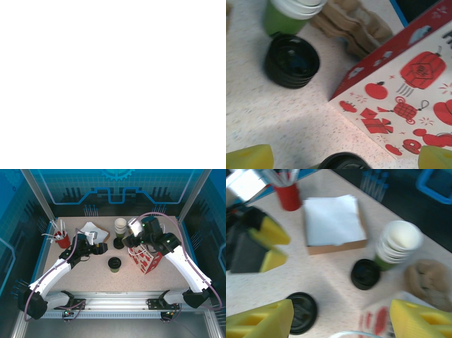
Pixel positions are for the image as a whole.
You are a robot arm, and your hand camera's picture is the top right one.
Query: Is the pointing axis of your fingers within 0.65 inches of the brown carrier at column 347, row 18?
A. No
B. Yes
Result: A.
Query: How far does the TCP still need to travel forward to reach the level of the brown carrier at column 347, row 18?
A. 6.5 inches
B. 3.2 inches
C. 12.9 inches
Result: C.
